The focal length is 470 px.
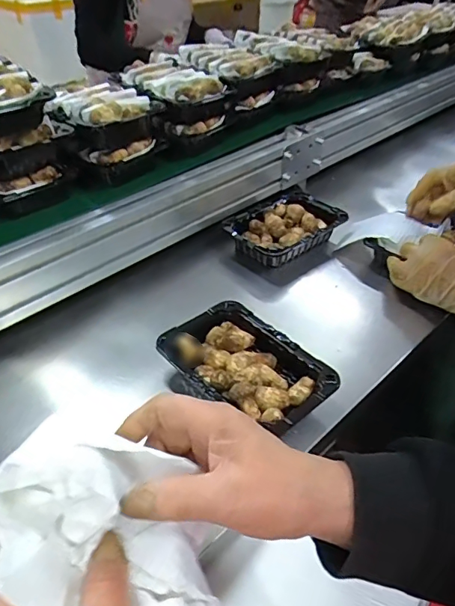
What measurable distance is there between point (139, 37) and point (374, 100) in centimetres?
81.4

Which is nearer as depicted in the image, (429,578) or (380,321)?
(429,578)

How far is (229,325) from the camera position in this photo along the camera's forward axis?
587mm

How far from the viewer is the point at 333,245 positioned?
0.766 metres

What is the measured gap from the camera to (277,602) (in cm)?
40.1

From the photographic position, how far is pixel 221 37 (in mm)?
1493

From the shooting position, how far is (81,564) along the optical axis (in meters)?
0.262

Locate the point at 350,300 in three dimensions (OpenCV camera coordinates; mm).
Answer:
(173, -4, 662)

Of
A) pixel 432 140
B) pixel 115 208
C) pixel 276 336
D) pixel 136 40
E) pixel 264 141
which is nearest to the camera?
pixel 276 336

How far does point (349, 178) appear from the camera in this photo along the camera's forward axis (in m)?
0.979

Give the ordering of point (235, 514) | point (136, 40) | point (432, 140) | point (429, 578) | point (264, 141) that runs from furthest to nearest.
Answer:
point (136, 40), point (432, 140), point (264, 141), point (429, 578), point (235, 514)

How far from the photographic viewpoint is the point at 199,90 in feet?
2.252

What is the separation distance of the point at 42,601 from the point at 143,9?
154.3 centimetres

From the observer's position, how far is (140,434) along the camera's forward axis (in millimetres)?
299

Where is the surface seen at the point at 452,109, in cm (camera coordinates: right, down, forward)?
(60.4, -52.0, 126.3)

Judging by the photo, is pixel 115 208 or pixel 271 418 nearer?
pixel 271 418

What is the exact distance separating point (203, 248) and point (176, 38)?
41.67 inches

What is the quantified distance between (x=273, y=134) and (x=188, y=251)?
0.280 meters

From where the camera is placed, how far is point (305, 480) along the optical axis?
270 millimetres

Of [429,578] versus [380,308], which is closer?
[429,578]

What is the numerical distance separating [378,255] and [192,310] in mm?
295

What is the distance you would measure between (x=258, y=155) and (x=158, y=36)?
0.900 meters

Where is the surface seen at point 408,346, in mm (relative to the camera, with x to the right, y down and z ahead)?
(231, 56, 602)
